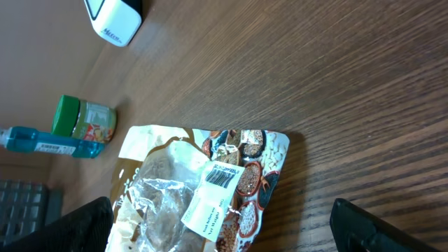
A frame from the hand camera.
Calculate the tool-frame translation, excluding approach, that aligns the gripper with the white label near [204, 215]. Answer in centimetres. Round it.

Go 1 cm left and 4 cm down.

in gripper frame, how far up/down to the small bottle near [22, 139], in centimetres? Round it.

It's 10 cm down in the gripper's frame.

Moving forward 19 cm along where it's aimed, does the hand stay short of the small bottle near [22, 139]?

Yes.

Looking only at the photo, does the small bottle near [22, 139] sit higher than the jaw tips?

Yes.

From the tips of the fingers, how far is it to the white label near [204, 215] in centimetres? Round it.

About 6 cm.

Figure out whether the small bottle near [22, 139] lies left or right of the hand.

Should be left.

